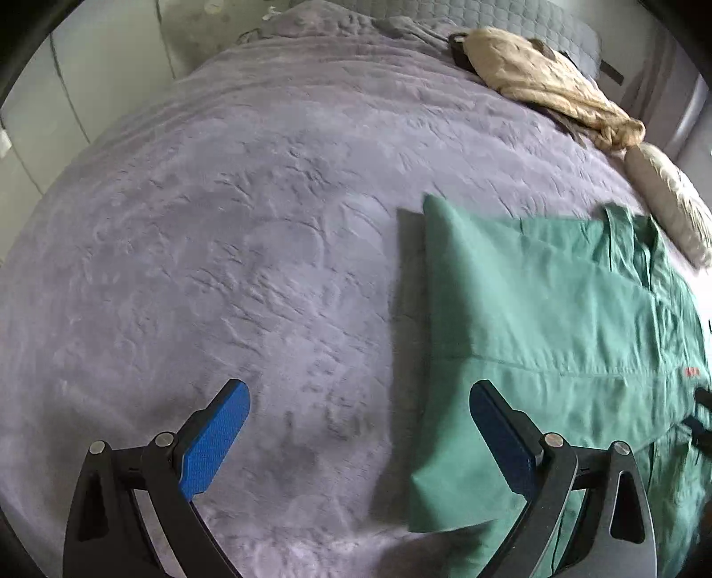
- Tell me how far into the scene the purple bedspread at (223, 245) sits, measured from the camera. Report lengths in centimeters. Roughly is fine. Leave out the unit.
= 19
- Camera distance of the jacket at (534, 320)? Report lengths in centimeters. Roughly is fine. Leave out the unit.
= 18
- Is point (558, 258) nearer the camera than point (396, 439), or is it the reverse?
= point (396, 439)
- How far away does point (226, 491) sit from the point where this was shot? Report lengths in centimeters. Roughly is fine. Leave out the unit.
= 12
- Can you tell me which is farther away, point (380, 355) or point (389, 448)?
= point (380, 355)
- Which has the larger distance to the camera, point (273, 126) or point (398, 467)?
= point (273, 126)
